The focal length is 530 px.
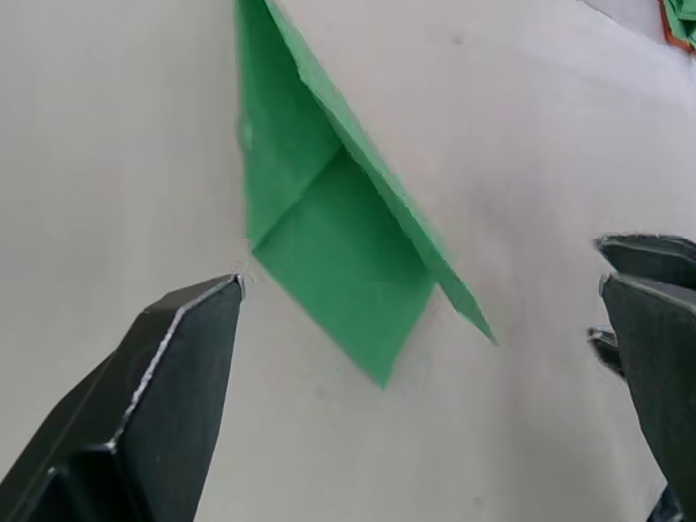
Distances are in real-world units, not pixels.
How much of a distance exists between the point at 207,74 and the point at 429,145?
0.109 m

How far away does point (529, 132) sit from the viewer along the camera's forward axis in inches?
12.13

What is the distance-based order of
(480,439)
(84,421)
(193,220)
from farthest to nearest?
(480,439), (193,220), (84,421)

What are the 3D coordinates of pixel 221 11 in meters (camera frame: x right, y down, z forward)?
(-0.042, -0.084, 0.180)

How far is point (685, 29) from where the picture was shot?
58.9 cm

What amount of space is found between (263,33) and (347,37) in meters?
0.042

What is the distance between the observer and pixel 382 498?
0.648 feet

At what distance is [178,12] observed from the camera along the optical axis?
0.171 meters

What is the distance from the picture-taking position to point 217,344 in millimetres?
91

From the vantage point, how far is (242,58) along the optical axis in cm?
18.2

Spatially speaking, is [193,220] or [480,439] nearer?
[193,220]

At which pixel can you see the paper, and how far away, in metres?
[329,220], 0.198 metres

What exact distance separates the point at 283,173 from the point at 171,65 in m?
0.049

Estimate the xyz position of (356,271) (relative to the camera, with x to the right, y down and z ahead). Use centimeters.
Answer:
(0.4, 0.4, 20.4)

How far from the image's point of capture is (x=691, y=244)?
8.74 inches

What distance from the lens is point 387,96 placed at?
8.97 inches

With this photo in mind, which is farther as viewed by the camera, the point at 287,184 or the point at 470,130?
the point at 470,130
